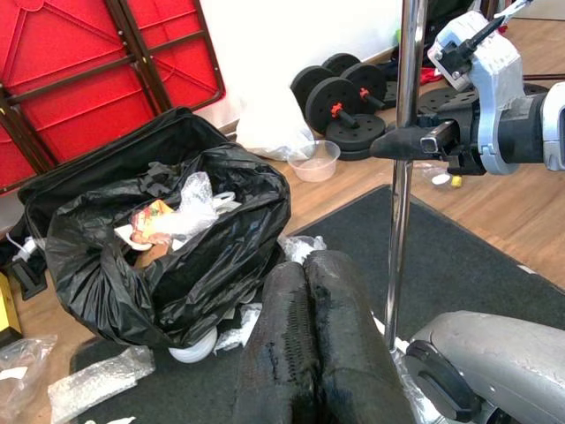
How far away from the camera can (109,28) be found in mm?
996

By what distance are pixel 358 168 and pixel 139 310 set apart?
0.786 meters

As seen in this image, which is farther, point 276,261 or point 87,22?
point 87,22

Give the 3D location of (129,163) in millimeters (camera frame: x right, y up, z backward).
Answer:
(-410, 122, -909)

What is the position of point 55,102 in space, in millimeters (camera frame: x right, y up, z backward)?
(-669, 310, -1005)

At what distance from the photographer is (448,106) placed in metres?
0.305

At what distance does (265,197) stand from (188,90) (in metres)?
0.642

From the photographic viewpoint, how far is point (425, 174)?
105.8 cm

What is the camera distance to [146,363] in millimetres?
745

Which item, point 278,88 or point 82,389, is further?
point 278,88

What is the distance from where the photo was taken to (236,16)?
4.090ft

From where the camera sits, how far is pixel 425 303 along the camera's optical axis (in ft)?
2.478

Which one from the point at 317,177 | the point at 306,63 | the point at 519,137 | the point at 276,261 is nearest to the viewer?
the point at 519,137

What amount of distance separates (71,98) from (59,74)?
0.223 ft

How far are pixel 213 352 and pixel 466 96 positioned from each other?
2.181 feet

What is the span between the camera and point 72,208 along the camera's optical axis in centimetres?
82.3

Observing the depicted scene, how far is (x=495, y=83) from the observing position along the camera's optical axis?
0.263m

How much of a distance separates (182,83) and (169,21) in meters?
0.185

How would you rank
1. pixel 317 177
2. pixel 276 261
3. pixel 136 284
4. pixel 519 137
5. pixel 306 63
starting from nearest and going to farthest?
1. pixel 519 137
2. pixel 136 284
3. pixel 276 261
4. pixel 317 177
5. pixel 306 63

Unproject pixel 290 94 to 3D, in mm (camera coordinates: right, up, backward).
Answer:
(4, 391, -1193)

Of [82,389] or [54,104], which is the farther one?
[54,104]

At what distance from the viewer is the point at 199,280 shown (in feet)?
2.428

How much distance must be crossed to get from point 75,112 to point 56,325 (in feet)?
1.980
